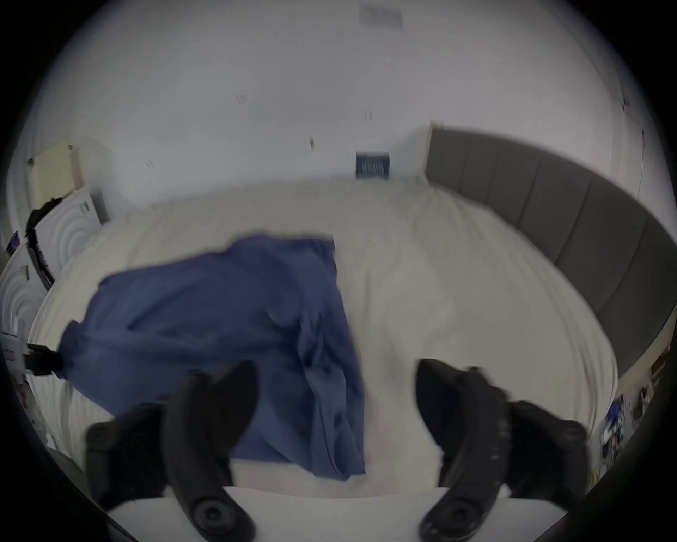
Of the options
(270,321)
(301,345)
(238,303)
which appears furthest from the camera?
(238,303)

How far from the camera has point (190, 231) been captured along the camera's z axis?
0.455 meters

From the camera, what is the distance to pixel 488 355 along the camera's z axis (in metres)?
0.204

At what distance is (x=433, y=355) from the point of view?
21.6 centimetres

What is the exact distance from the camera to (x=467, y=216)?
48.4 centimetres

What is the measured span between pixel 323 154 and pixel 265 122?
1.080 feet

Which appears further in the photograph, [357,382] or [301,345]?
[301,345]

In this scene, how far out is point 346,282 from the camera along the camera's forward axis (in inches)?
12.31

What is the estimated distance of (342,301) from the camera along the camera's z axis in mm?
286

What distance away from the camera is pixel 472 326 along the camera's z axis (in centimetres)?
24.0

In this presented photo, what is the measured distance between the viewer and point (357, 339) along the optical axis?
0.239 metres

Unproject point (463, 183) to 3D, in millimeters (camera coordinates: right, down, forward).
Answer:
(463, -325, 602)

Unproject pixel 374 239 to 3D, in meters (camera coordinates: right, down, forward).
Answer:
(0.073, -0.067, 0.406)

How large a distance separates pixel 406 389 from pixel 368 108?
42.54 inches

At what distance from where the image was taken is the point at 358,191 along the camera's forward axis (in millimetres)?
661

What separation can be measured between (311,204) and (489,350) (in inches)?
21.70

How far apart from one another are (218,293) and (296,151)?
0.849 m

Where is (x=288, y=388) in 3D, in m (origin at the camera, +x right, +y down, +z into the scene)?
(-0.052, 0.121, 0.182)

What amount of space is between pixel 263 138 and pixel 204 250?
2.370ft

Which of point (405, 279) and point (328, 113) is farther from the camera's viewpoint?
point (328, 113)

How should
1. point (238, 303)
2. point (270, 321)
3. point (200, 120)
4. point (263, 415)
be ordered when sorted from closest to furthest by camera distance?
point (263, 415) < point (270, 321) < point (238, 303) < point (200, 120)

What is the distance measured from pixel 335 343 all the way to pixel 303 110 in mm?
995

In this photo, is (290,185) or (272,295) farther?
(290,185)
